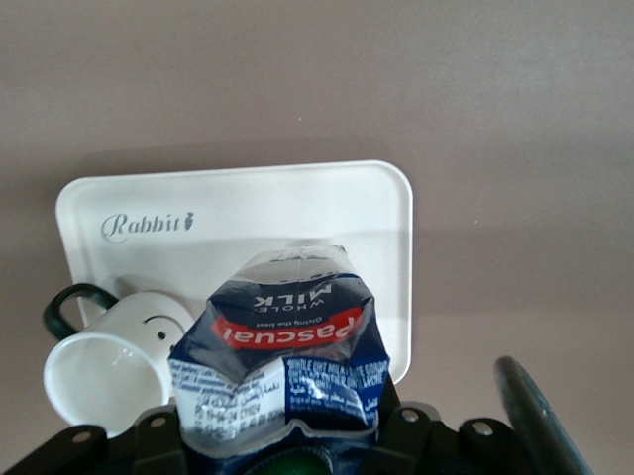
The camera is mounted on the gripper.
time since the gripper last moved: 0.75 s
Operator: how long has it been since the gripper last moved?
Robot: it's been 0.75 s since the gripper last moved.
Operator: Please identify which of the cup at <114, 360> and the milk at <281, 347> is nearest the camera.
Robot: the milk
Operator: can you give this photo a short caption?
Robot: a gripper holds a pack of pascual milk near a smiley mug and a white tray.
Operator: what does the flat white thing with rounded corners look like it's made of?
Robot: smooth plastic, by the look of it
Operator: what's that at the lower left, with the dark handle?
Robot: it's a white mug with a simple face drawn on it.
